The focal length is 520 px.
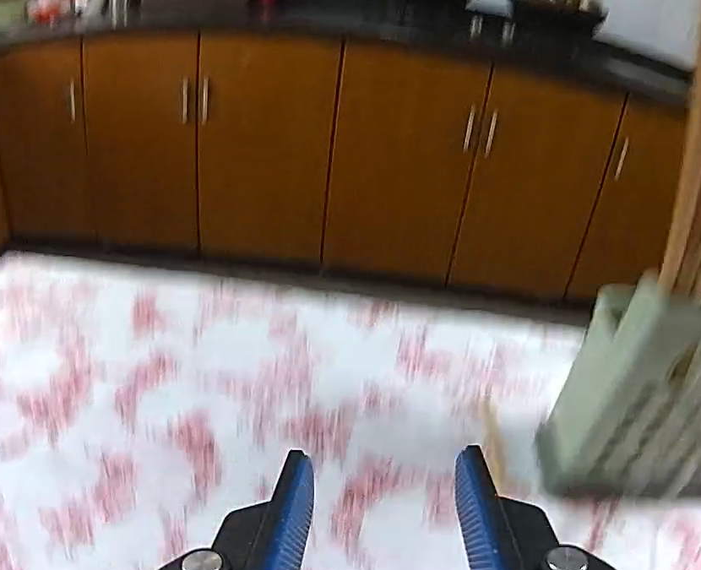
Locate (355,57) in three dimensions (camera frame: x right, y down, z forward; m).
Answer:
(0.007, -0.561, 1.202)

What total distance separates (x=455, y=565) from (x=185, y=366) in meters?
0.20

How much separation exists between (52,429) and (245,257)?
1.30 m

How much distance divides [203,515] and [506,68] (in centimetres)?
123.5

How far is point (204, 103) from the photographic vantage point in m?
1.29

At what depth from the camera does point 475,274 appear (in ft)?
4.92

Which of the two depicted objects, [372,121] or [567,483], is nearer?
[567,483]

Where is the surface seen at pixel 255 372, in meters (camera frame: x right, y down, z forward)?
(-0.059, 0.054, 0.317)

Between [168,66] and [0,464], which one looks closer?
[0,464]

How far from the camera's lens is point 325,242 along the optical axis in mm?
1487

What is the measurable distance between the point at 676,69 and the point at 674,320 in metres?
1.92

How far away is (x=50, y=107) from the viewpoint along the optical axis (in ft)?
4.27

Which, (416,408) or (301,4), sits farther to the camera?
(301,4)

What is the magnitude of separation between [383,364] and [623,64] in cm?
165.8

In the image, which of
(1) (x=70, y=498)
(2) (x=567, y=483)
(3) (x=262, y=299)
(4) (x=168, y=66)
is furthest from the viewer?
(4) (x=168, y=66)

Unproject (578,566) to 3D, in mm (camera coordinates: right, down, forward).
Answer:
(36, 44, 68)

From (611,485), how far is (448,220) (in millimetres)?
1210

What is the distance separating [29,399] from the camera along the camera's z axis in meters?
0.27

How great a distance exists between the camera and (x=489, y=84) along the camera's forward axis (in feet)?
3.94

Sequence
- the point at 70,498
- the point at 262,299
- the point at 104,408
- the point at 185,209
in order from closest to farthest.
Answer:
the point at 70,498
the point at 104,408
the point at 262,299
the point at 185,209

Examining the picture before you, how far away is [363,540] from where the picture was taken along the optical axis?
22.8 cm

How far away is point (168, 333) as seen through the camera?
34.0 centimetres

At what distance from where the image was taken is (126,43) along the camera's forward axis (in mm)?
1202
